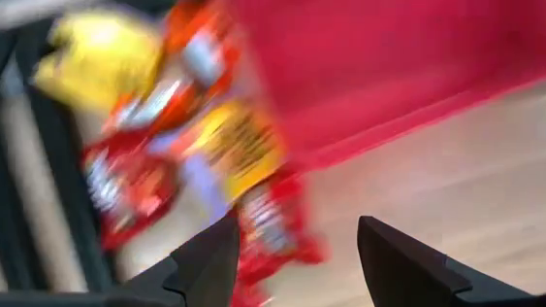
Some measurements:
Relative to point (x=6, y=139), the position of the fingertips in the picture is lower.
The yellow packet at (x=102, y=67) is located 17.9 cm from the end effector's fingertips.
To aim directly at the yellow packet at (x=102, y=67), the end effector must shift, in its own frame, up.
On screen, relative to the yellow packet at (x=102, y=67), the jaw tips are lower.
